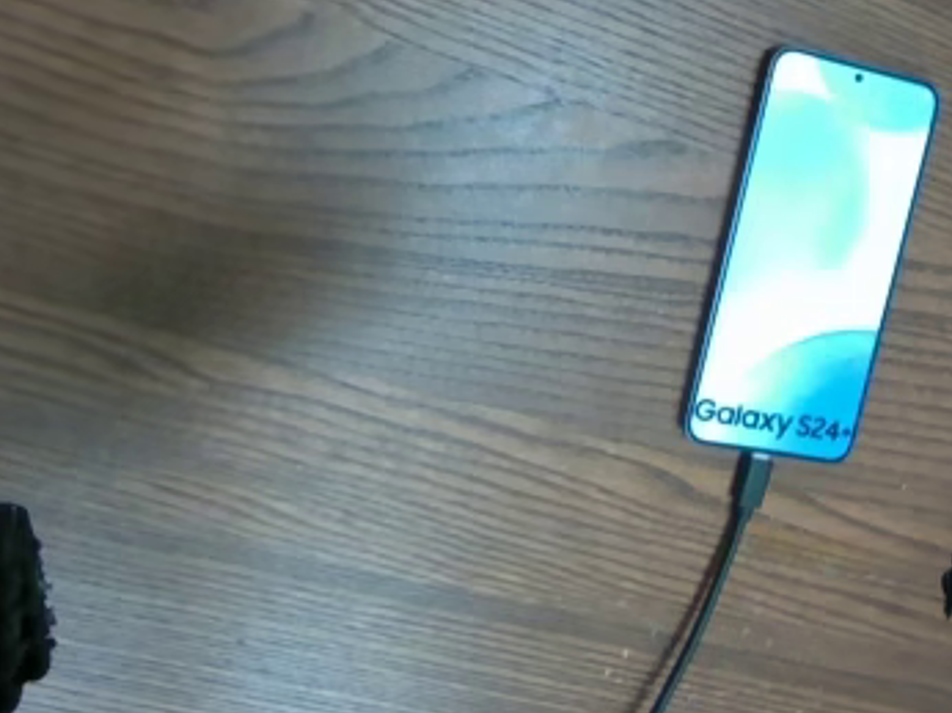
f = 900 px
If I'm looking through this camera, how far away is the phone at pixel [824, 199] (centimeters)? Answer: 34.5 cm.
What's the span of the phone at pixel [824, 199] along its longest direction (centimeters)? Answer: 15.5 cm.
